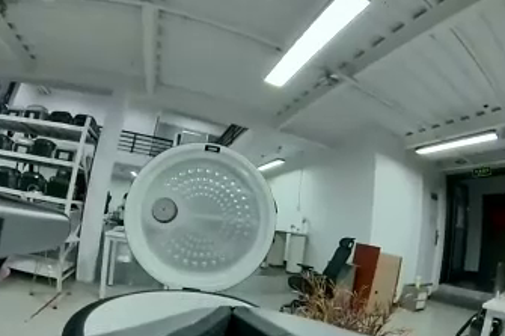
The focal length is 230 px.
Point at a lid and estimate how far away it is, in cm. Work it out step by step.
Location: (199, 217)
Opposite edges: (124, 216), (275, 216)
Span in the image = 275 - 124 = 151 px
Actual span ~ 26.8 cm
Depth = focal length * actual span / span in the image = 230 * 26.8 / 151 = 40.8 cm
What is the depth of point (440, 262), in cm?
351.7
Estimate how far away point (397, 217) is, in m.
3.076
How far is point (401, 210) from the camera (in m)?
3.124
